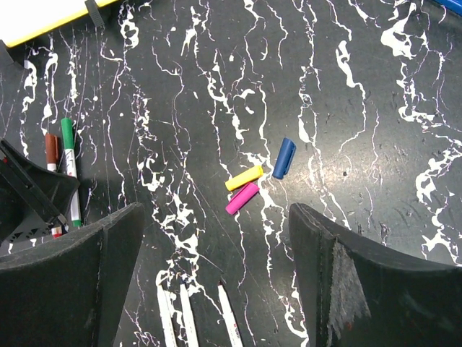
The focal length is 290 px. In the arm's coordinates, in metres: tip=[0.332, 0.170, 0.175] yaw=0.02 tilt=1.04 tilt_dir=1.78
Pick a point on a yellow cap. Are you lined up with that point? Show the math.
Yellow cap: pixel (254, 173)
Going straight down, the gripper lands at: (266, 210)
Gap right in the image ≈ -0.011 m
Gap up in the image ≈ 0.039 m
Image right, in the arm's axes = (cos(yaw), sin(yaw)) = (cos(0.02), sin(0.02)) = (1.000, 0.020)
Image up, in the arm's axes = (-sin(yaw), cos(yaw)) = (-0.020, 1.000)
Move = gap right × image right + gap up × image up = -0.011 × (1.000, 0.020) + 0.039 × (-0.020, 1.000) = (-0.012, 0.039) m
Goal = tip + move = (0.332, 0.170) + (-0.012, 0.039) = (0.320, 0.209) m
Length of the move = √((-0.012)² + 0.039²) = 0.041 m
Lined up (within 0.02 m)? 0.041 ≥ 0.02, so no
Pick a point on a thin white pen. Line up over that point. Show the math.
Thin white pen: pixel (169, 332)
Going straight down, the gripper lands at: (266, 210)
Gap right in the image ≈ -0.107 m
Gap up in the image ≈ -0.131 m
Image right, in the arm's axes = (cos(yaw), sin(yaw)) = (cos(0.02), sin(0.02)) = (1.000, 0.020)
Image up, in the arm's axes = (-sin(yaw), cos(yaw)) = (-0.020, 1.000)
Move = gap right × image right + gap up × image up = -0.107 × (1.000, 0.020) + (-0.131) × (-0.020, 1.000) = (-0.104, -0.133) m
Goal = tip + move = (0.332, 0.170) + (-0.104, -0.133) = (0.228, 0.037) m
Length of the move = √((-0.104)² + (-0.133)²) = 0.169 m
Lined up already (within 0.02 m)? 0.169 ≥ 0.02, so no
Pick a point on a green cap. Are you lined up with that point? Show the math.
Green cap: pixel (66, 123)
Going straight down, the gripper lands at: (266, 210)
Gap right in the image ≈ -0.258 m
Gap up in the image ≈ 0.114 m
Image right, in the arm's axes = (cos(yaw), sin(yaw)) = (cos(0.02), sin(0.02)) = (1.000, 0.020)
Image up, in the arm's axes = (-sin(yaw), cos(yaw)) = (-0.020, 1.000)
Move = gap right × image right + gap up × image up = -0.258 × (1.000, 0.020) + 0.114 × (-0.020, 1.000) = (-0.260, 0.109) m
Goal = tip + move = (0.332, 0.170) + (-0.260, 0.109) = (0.072, 0.279) m
Length of the move = √((-0.260)² + 0.109²) = 0.282 m
Lined up (within 0.02 m)? 0.282 ≥ 0.02, so no
